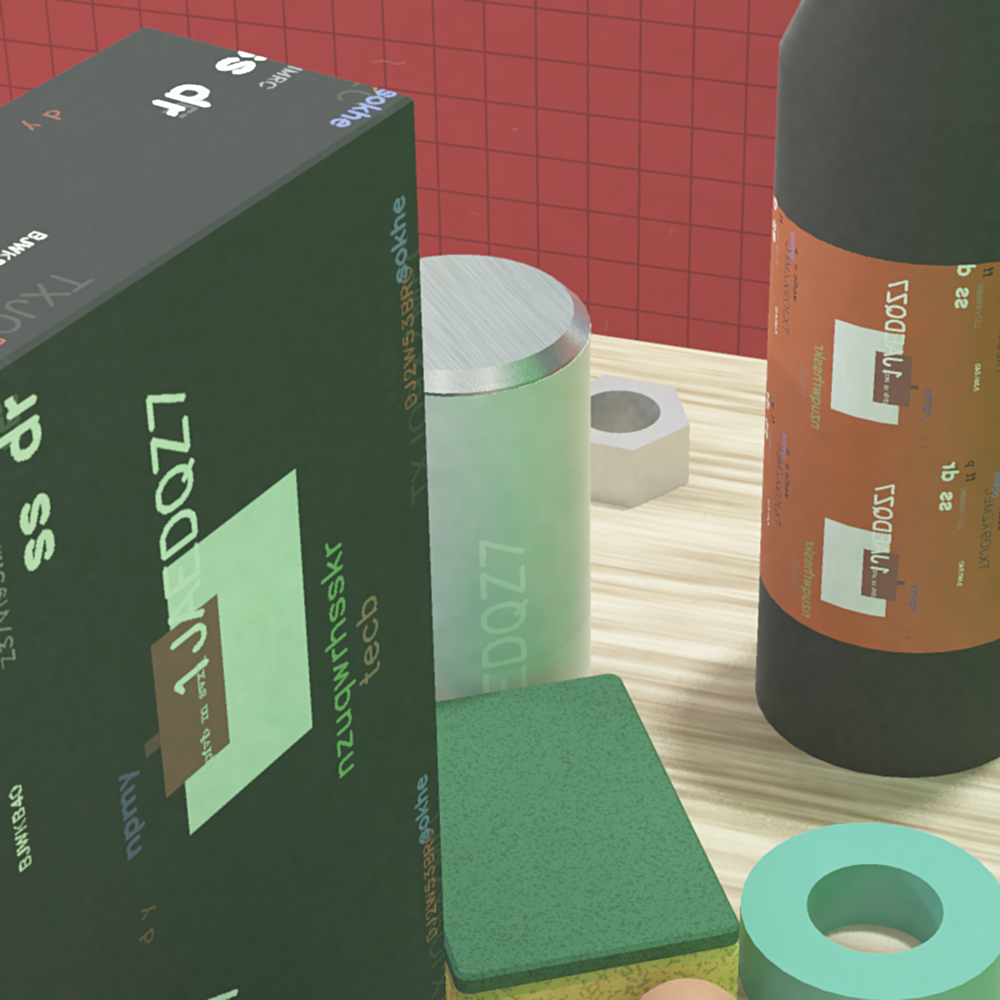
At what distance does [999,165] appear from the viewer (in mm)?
661

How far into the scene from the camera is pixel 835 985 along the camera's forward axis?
0.662m

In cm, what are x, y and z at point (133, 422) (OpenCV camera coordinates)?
(-5.2, -1.1, 41.5)

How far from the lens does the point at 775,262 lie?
0.709 meters

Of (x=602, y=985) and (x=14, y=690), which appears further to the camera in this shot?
(x=602, y=985)

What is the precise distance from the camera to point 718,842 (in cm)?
73.5

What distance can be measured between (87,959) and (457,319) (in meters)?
0.297

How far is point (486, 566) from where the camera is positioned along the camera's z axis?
0.719 metres

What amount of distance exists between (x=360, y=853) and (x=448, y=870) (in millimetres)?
172

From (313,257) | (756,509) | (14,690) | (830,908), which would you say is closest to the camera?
(14,690)

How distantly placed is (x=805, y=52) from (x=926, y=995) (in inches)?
8.54

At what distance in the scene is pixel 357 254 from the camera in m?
0.452

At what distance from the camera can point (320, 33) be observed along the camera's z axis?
45.32 inches

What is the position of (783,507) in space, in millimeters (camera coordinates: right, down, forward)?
(71, 2, 735)

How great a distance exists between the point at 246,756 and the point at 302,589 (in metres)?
0.028

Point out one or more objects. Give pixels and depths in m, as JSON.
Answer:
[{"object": "sponge", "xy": [570, 852], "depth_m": 0.684}]

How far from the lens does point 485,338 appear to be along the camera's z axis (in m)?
0.705

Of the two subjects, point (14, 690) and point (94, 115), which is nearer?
point (14, 690)
